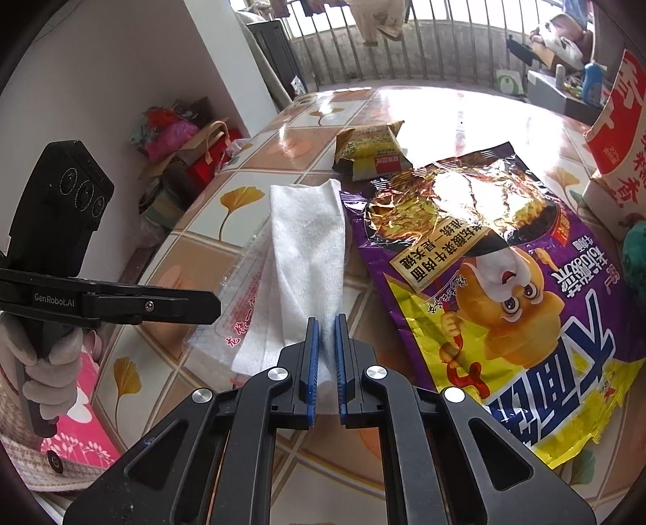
Distance of the spot at 210,240 from camera < 20 inches?

yes

Distance of the spot at 515,421 from camera < 1.5 inches?

no

Distance of the spot at 198,110 from camera < 80 inches?

yes

Distance of the spot at 138,368 from camera < 11 inches?

yes

Distance of the spot at 325,234 from camera < 4.3 inches?

no

Distance of the spot at 491,314 from camera < 2.3 inches?

no

